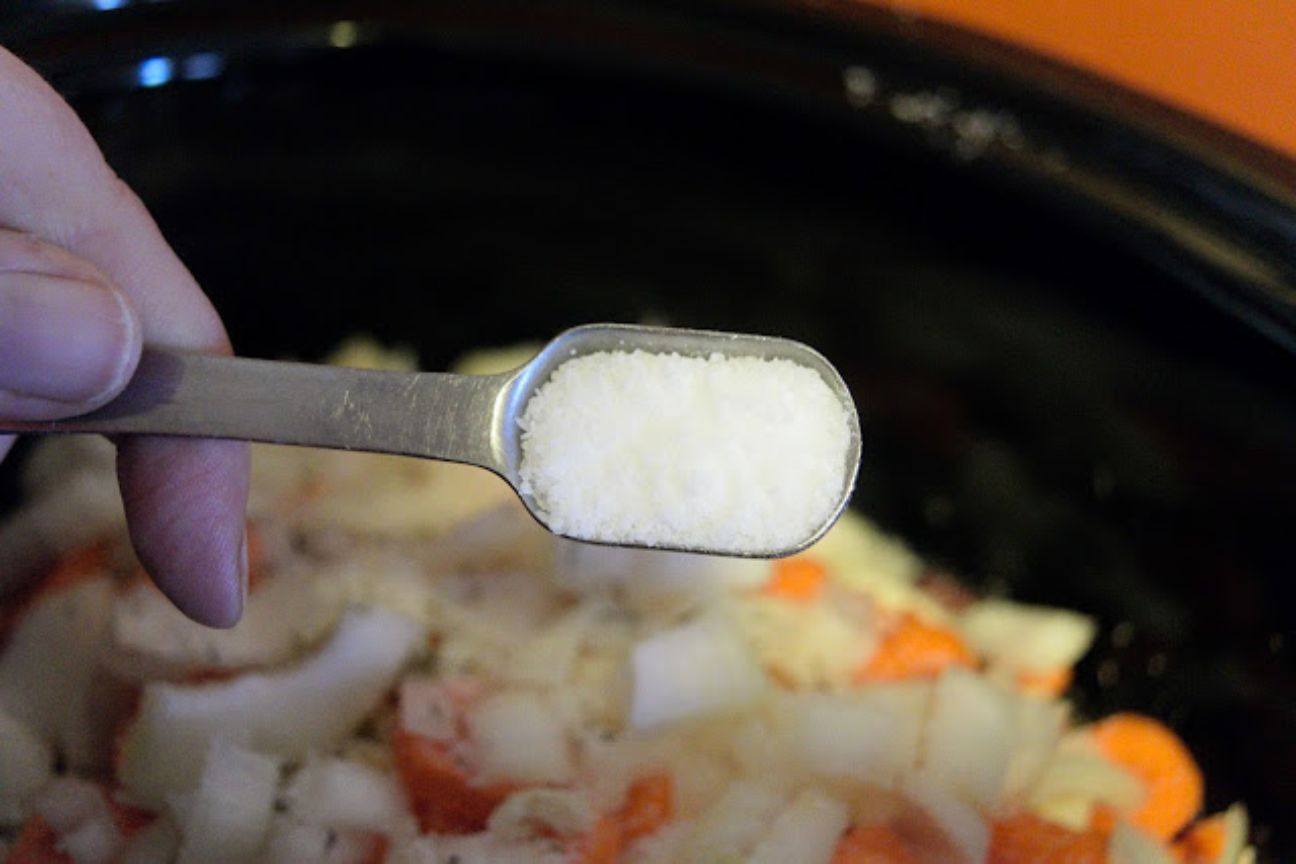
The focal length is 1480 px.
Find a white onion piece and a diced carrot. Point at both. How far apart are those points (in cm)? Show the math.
White onion piece: pixel (268, 707), depth ≈ 22.3 cm
Diced carrot: pixel (1153, 771), depth ≈ 22.8 cm
Gap in the image plane ≈ 13.6 cm
Depth gap = 22.8 − 22.3 = 0.5 cm
Total distance = √(gap in the image plane² + depth gap²) = √(13.6² + 0.5²) = 13.6 cm
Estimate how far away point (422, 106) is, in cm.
24.6
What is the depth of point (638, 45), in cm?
23.6
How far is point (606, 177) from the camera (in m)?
0.249
